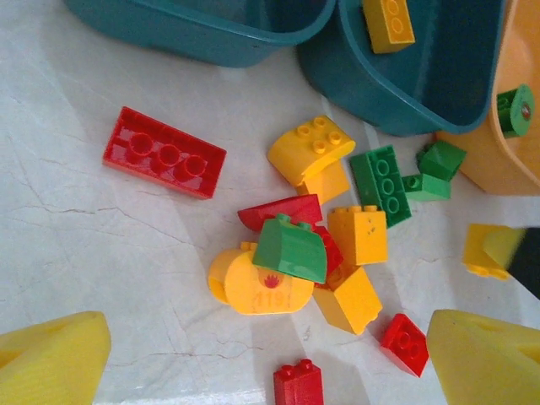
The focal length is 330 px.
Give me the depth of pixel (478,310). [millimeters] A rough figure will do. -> 354
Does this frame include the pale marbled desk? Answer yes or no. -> Yes.
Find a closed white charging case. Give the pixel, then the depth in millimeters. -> Not in this picture.
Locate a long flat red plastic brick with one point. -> (164,152)
